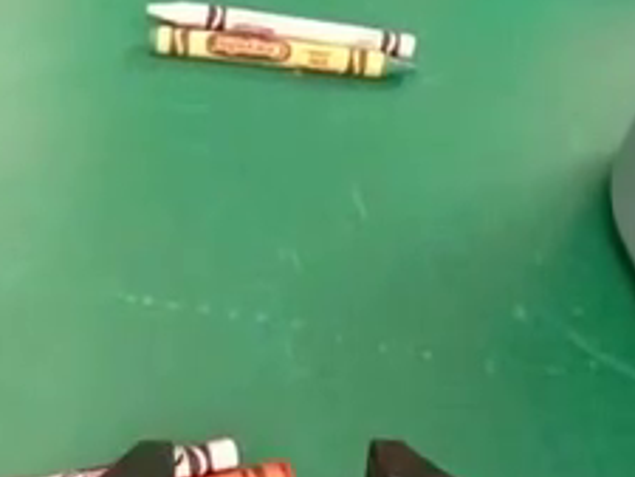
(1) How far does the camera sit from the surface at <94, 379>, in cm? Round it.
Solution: It's roughly 26 cm from the lens.
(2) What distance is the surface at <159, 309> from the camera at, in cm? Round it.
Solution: I'd say 27 cm.
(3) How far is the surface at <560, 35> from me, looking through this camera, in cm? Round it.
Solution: 36 cm, roughly.
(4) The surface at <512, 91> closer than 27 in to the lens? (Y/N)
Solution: Y
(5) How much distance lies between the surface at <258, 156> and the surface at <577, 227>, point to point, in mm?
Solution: About 107 mm, straight-line.
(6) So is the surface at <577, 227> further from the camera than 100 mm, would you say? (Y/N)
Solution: Y
